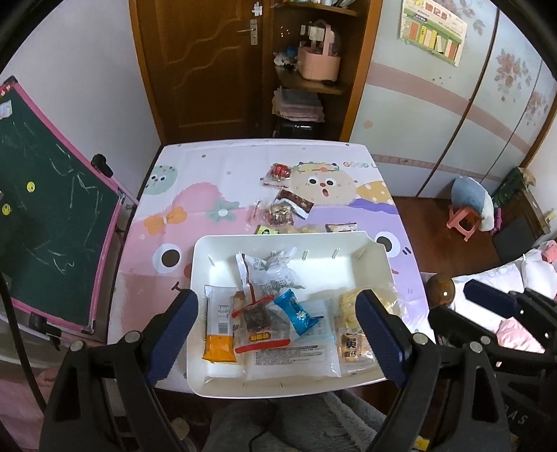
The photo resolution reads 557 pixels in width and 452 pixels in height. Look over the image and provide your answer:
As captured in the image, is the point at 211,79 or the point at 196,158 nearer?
the point at 196,158

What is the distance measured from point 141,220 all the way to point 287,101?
109.4 cm

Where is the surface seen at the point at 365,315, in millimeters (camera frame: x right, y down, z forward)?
(44, 44, 97)

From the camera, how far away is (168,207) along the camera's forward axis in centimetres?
47.0

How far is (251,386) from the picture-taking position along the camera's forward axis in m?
0.27

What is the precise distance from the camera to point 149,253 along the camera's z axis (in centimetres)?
40.3

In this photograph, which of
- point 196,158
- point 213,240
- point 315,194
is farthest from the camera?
point 196,158

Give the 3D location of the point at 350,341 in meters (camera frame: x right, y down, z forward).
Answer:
(0.111, 0.176, 0.291)

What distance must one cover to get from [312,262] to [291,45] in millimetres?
1371

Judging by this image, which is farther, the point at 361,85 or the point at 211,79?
the point at 211,79

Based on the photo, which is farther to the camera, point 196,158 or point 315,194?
point 196,158

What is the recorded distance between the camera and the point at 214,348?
28.3 centimetres

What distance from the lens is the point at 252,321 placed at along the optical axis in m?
0.31

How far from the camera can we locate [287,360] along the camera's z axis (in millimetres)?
274

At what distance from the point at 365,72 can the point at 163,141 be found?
1559 millimetres

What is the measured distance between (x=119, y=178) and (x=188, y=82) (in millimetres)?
797

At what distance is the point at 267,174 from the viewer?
542 millimetres

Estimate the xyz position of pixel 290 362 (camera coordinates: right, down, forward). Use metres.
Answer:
(0.018, 0.195, 0.272)

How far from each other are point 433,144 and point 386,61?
0.65m

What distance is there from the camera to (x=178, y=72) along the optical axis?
1.11 m

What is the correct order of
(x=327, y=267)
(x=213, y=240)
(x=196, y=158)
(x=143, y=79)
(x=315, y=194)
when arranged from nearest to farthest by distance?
(x=213, y=240) < (x=327, y=267) < (x=315, y=194) < (x=196, y=158) < (x=143, y=79)

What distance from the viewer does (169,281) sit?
37.3 cm

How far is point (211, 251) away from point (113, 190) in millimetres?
545
